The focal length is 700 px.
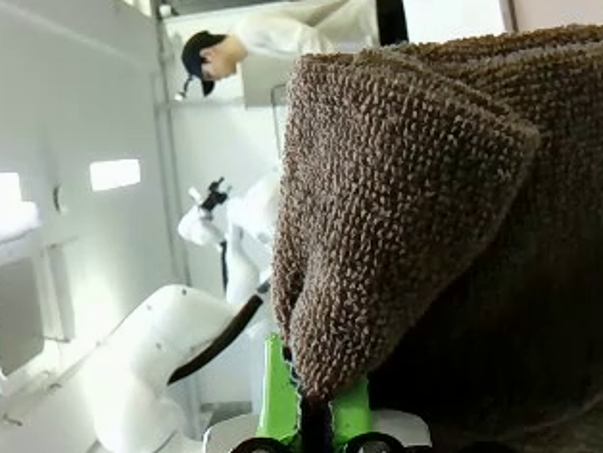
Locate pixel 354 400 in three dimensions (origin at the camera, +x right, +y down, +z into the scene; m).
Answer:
(0.010, 0.029, 0.117)

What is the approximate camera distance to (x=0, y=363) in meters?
2.896

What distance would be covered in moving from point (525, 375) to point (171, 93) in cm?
577.7

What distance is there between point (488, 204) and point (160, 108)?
576.3 cm

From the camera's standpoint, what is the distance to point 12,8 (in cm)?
331.6

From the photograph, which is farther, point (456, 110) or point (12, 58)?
point (12, 58)

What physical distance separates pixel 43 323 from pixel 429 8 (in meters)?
3.142

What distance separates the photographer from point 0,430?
2.842m

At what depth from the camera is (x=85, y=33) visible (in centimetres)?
435.6

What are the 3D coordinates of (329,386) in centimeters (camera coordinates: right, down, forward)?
(0.5, 2.7, 11.7)

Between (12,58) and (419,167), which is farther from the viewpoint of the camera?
(12,58)

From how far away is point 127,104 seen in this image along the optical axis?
5.042 m

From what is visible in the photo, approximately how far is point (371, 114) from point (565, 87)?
0.035 metres

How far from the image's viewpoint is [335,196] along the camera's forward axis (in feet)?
0.363

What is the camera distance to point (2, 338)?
2944 millimetres

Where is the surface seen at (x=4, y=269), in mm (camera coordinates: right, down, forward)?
(-1363, 217, 3043)

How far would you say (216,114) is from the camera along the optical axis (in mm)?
5715

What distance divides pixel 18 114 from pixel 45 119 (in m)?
0.306

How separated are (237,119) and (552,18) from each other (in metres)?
5.307

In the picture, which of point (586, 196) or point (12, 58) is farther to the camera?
point (12, 58)

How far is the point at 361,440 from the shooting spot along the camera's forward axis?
0.341ft
